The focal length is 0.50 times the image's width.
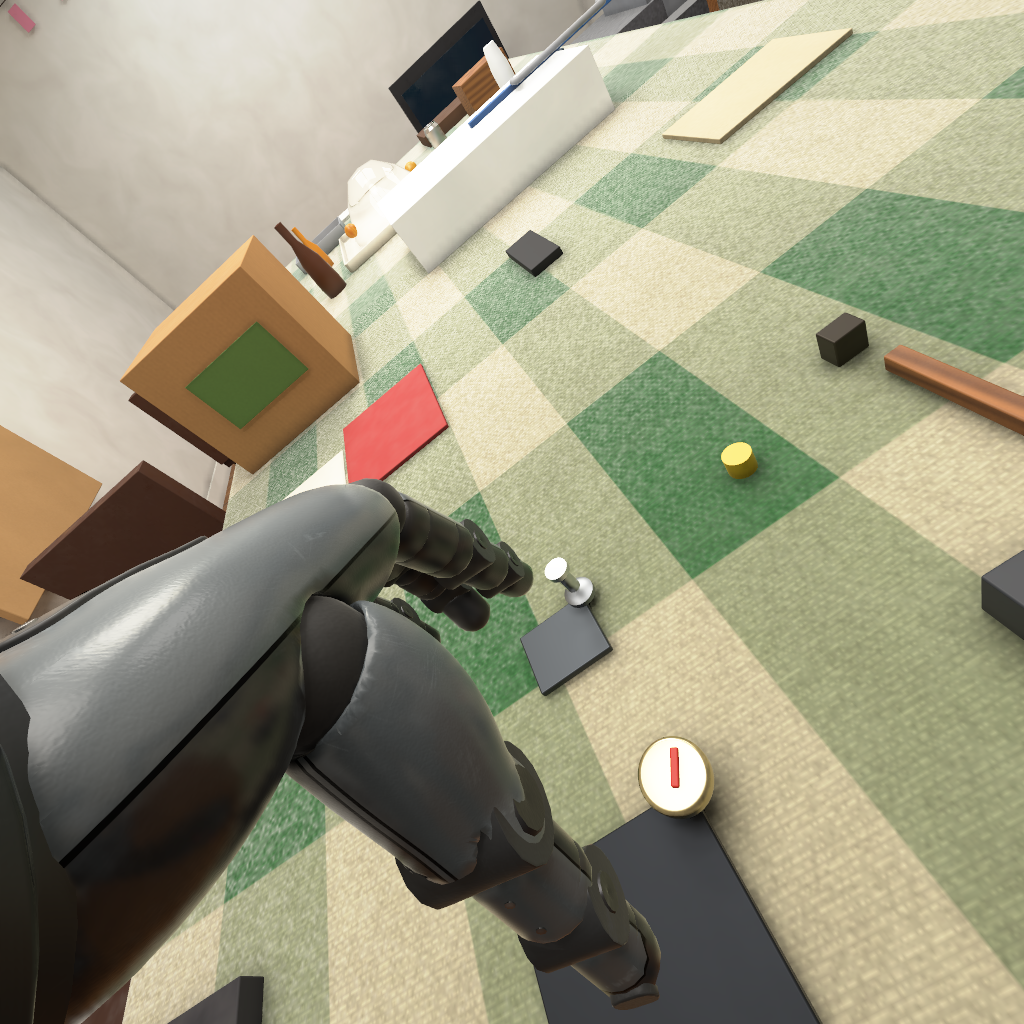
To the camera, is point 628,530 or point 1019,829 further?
point 628,530

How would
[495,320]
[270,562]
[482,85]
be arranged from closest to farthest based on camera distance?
[270,562], [495,320], [482,85]

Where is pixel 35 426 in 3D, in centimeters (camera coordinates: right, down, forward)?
(-250.3, -44.9, 282.6)

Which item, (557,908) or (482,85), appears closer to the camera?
(557,908)

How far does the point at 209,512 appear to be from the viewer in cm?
158.5

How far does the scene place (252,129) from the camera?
4437 mm

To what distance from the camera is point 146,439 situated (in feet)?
11.509

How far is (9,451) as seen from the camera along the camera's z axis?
94.72 inches

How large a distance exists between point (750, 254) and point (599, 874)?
31.08 inches

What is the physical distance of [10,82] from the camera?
3902mm

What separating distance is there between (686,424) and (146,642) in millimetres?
604

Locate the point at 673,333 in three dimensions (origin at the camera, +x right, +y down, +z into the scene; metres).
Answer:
(0.213, -0.236, 0.711)

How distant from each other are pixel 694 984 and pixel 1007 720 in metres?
0.246

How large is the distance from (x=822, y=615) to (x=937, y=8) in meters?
0.989

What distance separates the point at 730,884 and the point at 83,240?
6061mm

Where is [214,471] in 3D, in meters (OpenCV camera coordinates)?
(-2.131, -0.290, 3.854)

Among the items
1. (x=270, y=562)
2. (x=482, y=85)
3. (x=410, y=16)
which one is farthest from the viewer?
(x=410, y=16)

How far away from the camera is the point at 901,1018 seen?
11.01 inches

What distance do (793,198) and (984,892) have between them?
780 mm

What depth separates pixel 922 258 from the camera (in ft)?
1.806

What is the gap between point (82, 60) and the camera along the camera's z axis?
394.1 cm

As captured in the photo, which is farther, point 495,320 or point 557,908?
point 495,320

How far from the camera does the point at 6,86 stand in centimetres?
390.8
